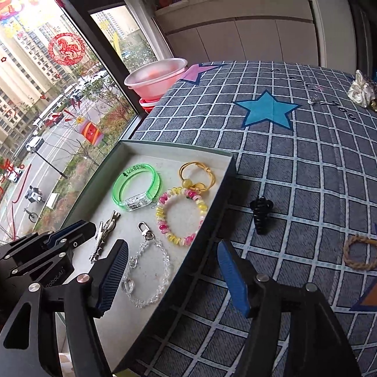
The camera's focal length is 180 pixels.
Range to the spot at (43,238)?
15.1 centimeters
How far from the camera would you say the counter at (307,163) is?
19.9 centimeters
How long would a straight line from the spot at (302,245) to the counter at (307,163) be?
11.1 centimeters
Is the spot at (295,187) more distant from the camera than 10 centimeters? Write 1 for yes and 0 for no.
1
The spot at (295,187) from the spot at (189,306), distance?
18.1 centimeters
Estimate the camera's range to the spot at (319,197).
16.9 centimeters
